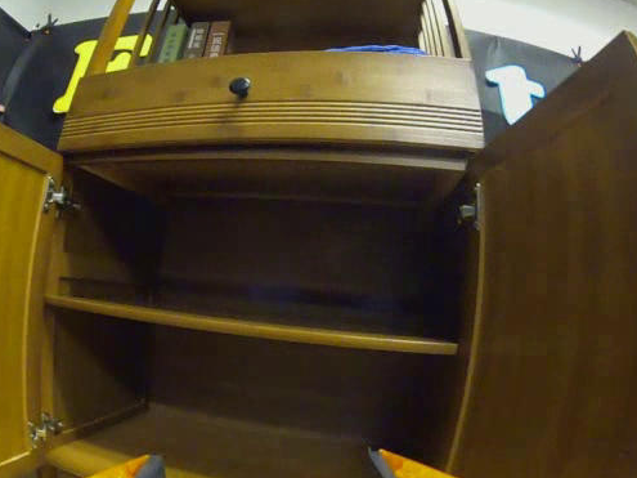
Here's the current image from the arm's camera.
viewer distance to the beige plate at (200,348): Not visible.
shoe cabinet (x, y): (272,224)
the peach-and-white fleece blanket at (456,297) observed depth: No peach-and-white fleece blanket in this image.
